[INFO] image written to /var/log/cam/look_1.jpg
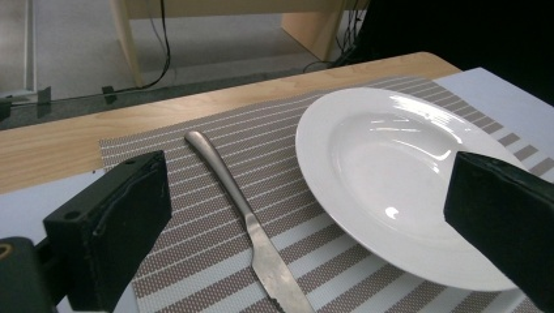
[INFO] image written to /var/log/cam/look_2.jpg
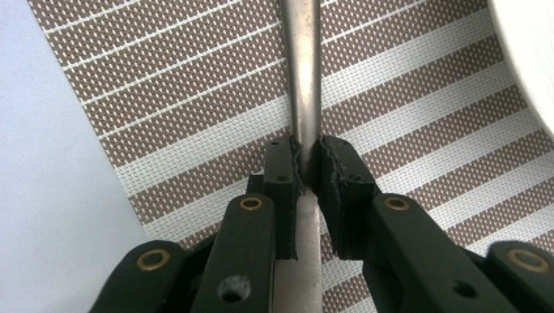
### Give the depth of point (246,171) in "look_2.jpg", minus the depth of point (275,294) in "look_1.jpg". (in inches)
-2.9

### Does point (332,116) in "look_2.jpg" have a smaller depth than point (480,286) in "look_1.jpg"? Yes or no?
yes

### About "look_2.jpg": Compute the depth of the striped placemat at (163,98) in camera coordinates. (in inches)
4.1

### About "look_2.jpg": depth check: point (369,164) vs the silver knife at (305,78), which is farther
point (369,164)

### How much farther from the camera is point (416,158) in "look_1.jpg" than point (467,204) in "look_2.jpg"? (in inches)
6.6

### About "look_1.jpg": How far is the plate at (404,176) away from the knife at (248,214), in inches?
6.0

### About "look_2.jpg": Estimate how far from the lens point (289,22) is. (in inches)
3.5

